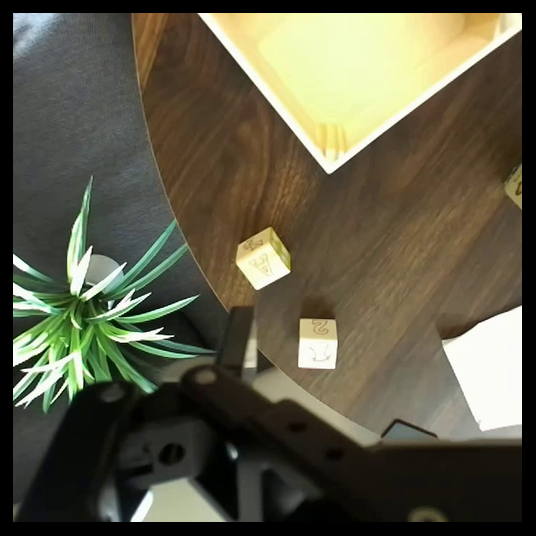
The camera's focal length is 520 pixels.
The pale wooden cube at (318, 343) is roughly 31 mm across.
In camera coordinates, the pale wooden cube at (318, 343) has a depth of 416 mm.
